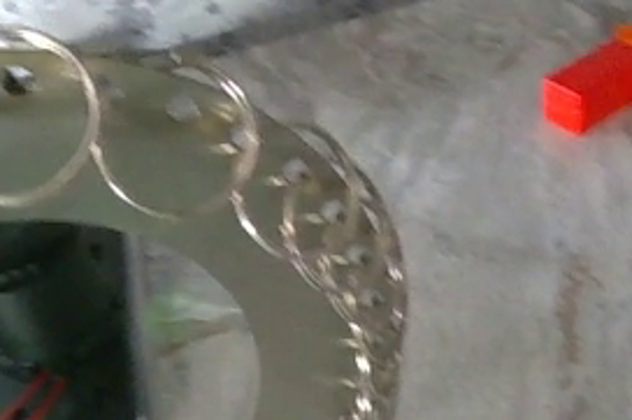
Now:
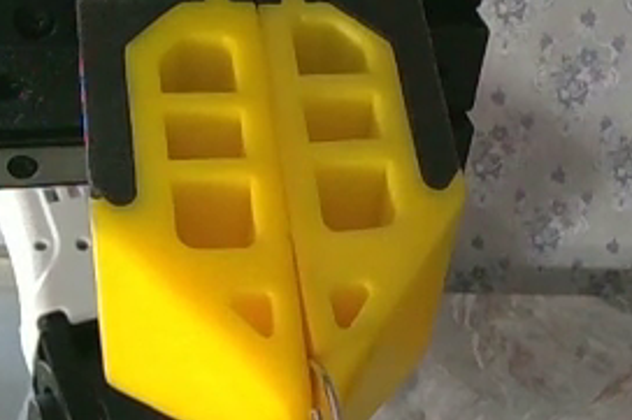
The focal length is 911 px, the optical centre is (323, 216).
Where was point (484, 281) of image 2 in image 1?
[369, 7]
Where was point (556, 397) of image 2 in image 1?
[453, 87]
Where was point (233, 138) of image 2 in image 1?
moved
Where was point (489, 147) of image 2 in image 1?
out of view
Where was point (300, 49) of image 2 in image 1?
out of view
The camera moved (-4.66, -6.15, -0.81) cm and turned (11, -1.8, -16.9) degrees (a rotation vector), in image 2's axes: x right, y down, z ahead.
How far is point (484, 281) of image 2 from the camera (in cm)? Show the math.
Same point in image 1: (369, 7)
Lens distortion: small
Without the rotation = (369, 7) rotated by (-11, 1.8, 16.9) degrees = (428, 209)
Parallax in y = 209 - 281 = -72 px
Pixels from centre = 209 - 216 = -7 px
Depth = (focal length * move down - pixels from centre * move ahead) / parallax = (911 * (-6.15) - (-7) * (-0.81)) / (-72) = (-5602.65 - 5.67) / (-72) = -5608.32 / (-72) = 77.9 cm
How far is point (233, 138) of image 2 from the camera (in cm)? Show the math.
Same point in image 1: it moved, so can't triangulate
Depth ≈ 12.5 cm
